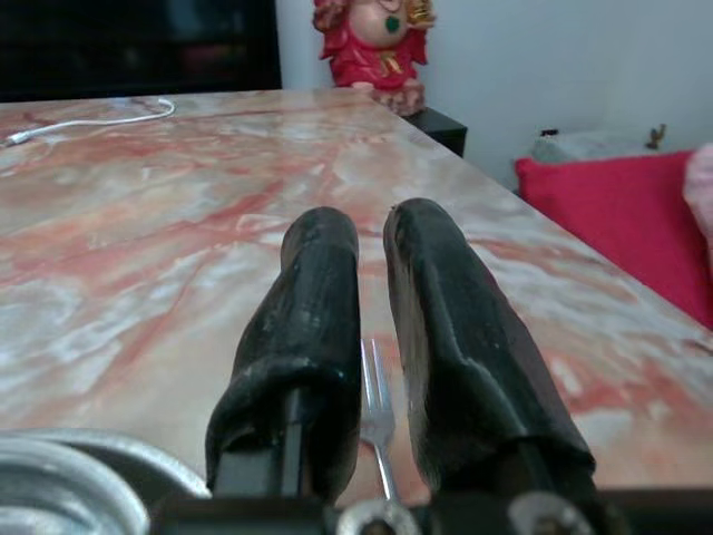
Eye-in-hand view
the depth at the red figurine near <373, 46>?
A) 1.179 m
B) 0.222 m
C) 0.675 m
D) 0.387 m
A)
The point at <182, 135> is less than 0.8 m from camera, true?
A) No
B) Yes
B)
